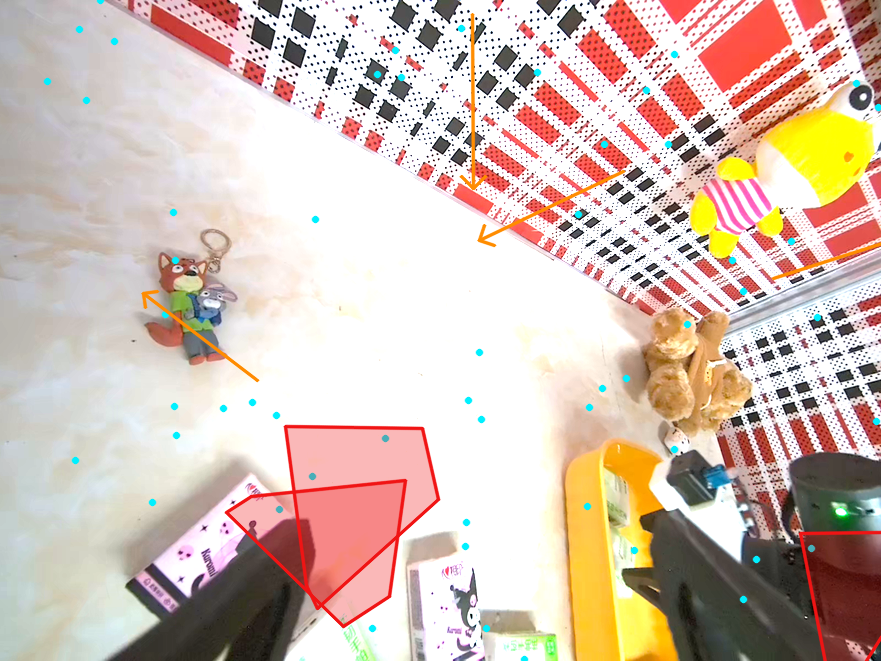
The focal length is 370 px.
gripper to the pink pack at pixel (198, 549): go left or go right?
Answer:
left
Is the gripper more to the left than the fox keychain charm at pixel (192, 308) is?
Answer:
no
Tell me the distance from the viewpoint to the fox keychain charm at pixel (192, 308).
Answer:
26.5 cm
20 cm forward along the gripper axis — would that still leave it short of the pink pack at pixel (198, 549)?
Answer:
no
